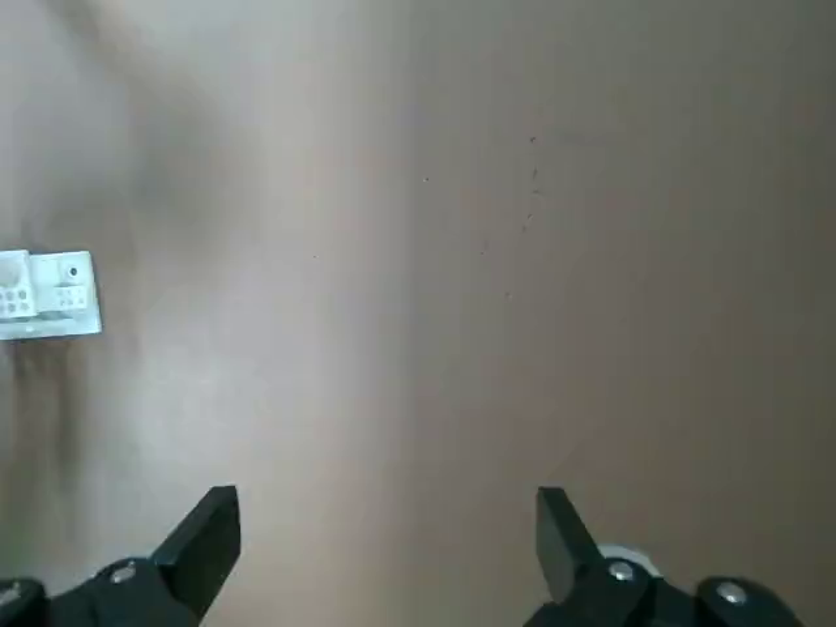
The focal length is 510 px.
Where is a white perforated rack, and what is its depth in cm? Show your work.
Position in the image: (47, 290)
Endpoints: (50, 255), (50, 336)
Size in the image = 336 − 255 = 81 px
Actual size ≈ 9.9 cm
Distance from the camera = focal length × actual size ÷ size in the image = 510 × 9.9 ÷ 81 = 62.3 cm
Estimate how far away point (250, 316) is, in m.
0.609
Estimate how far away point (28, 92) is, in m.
0.597
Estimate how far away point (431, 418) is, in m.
0.606
